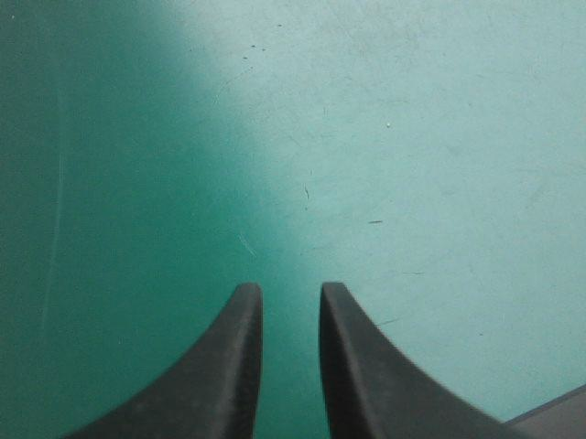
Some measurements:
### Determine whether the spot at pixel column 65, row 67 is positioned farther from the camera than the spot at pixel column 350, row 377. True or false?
true

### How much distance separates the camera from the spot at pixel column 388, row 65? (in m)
0.334

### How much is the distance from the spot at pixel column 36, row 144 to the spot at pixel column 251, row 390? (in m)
0.351

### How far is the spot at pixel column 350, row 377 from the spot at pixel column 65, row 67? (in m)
0.417

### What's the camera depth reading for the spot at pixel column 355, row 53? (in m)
0.346

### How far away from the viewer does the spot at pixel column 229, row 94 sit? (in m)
0.355

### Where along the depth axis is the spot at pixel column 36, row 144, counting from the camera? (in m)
0.375

